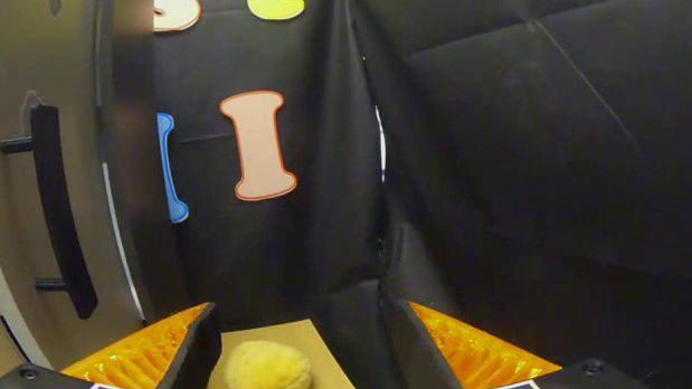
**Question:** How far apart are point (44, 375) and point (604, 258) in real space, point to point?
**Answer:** around 52.5 centimetres

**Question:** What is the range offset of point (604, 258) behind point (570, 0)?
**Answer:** around 5.7 centimetres

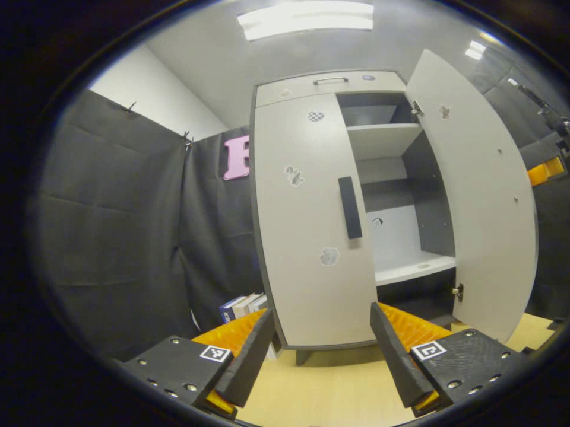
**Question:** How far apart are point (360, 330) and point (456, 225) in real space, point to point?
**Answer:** around 40.2 centimetres

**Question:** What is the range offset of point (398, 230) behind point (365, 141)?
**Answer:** around 10.5 centimetres

